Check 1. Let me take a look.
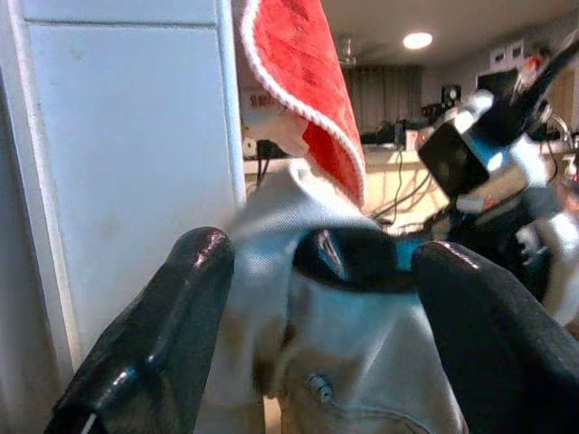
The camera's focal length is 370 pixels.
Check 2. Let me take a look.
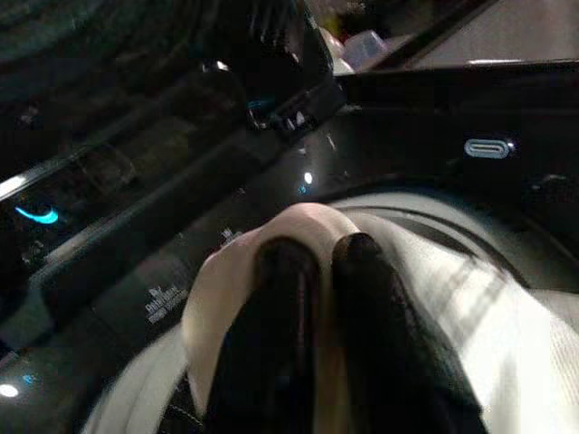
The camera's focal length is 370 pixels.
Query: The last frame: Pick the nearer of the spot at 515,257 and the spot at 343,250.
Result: the spot at 343,250
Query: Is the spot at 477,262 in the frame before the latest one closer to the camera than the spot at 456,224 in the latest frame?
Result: yep
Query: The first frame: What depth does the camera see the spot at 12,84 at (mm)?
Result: 236 mm
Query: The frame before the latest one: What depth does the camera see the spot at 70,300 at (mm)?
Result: 266 mm
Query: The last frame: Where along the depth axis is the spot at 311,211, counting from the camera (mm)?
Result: 107 mm
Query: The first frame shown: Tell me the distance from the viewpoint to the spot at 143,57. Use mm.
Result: 257 mm
